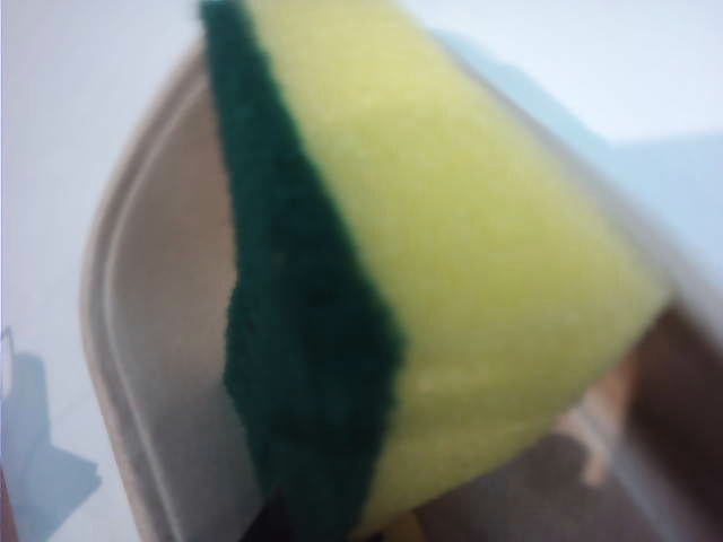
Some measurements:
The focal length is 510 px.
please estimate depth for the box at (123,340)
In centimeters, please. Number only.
21
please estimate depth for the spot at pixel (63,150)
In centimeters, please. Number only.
27
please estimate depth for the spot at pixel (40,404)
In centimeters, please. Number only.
25
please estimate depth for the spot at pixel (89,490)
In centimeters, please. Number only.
21
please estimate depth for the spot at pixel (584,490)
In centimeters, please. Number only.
11
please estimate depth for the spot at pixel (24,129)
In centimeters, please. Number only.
30
